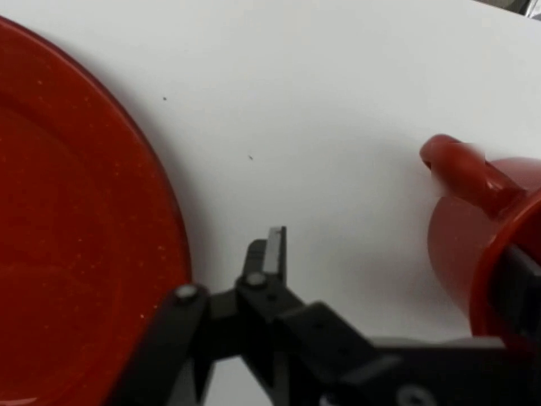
The depth of the red plate @ x=53, y=226 is 22.9 centimeters.
The range from the camera to the point at x=429, y=239 is 20.7 centimeters.
The distance from the camera to the red mug @ x=459, y=242 comes out to 17.3 centimeters.
Measured from the camera, the point at x=361, y=42 is 19.8 centimeters away.
The range from the camera to the point at x=540, y=28 is 18.8 centimeters.
Between the point at x=194, y=303 and the point at x=351, y=90, the one more in the foreground is the point at x=194, y=303.
In this image, the depth of the point at x=420, y=232 is roughly 21.1 centimeters.
From where the picture was taken, the point at x=44, y=66 is about 19.7 centimeters away.
